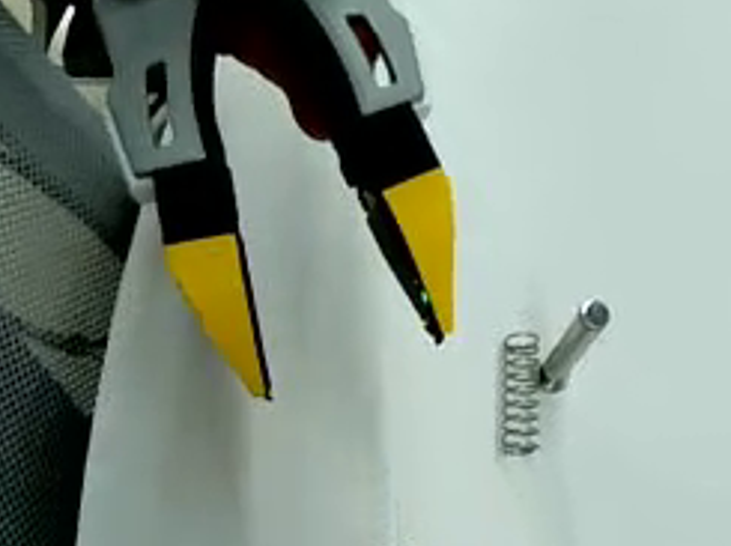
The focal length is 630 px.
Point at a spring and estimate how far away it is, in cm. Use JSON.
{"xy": [520, 383], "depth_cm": 26.0}
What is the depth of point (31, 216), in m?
0.25
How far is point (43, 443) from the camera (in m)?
0.24
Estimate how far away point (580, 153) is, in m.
0.34
